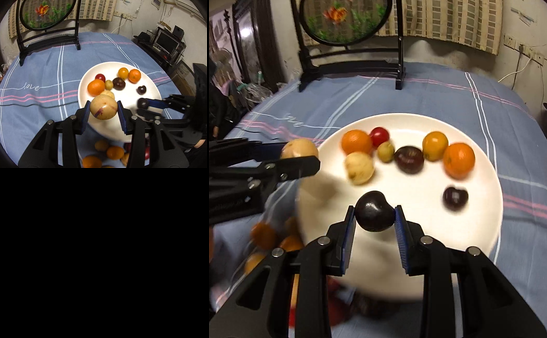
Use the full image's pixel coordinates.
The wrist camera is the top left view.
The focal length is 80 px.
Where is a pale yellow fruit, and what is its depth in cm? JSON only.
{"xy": [103, 106], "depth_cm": 9.5}
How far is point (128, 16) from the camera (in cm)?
85.5
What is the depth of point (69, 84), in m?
0.220
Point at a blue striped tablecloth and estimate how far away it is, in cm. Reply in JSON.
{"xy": [38, 72], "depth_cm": 22.3}
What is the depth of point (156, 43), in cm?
112.5
